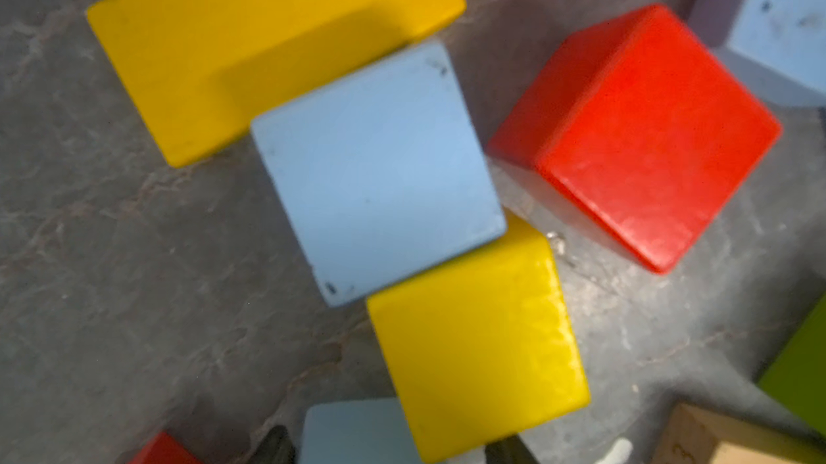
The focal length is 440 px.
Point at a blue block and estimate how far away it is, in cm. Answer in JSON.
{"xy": [369, 149], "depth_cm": 6.5}
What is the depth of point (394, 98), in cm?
6.4
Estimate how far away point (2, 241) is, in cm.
9.2
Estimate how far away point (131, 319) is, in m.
0.10
